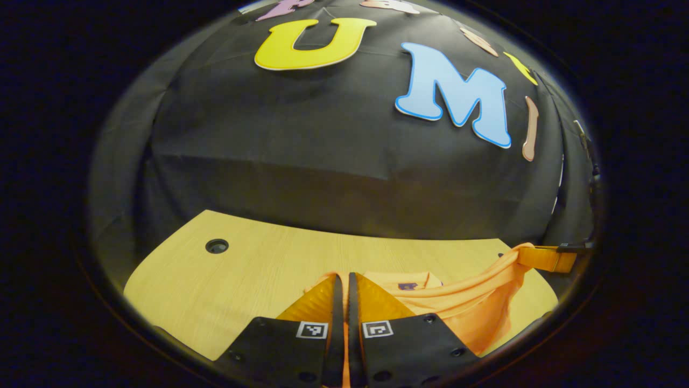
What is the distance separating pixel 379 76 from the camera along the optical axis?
1.039 feet

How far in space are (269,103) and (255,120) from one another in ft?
0.198

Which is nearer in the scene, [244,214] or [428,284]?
[428,284]

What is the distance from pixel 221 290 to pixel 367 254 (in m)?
0.323

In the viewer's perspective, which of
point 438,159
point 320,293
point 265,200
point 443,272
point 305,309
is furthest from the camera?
point 265,200

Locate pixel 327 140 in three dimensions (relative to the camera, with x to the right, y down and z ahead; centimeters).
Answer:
(-4.0, -15.1, 37.6)

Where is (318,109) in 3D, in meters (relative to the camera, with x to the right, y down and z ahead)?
(-0.061, -0.237, 0.351)

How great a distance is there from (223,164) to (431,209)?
598 millimetres

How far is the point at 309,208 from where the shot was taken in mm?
436

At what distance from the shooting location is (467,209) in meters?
0.429

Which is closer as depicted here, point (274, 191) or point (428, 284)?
point (428, 284)

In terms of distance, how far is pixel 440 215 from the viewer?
0.436m

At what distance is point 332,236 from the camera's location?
1.419 feet

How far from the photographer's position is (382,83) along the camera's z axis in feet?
1.062

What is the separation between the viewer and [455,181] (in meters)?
0.392

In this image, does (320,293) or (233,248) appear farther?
(233,248)

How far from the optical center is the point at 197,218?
1.165 ft

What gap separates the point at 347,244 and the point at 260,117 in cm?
42.7

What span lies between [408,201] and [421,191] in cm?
4.4

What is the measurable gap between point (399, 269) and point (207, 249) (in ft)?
1.402

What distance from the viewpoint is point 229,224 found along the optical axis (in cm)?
38.0

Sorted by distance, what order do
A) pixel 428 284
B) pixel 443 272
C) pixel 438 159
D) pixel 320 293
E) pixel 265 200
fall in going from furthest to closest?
pixel 265 200, pixel 438 159, pixel 443 272, pixel 428 284, pixel 320 293

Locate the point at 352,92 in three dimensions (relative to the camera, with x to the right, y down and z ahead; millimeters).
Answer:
(18, -283, 336)
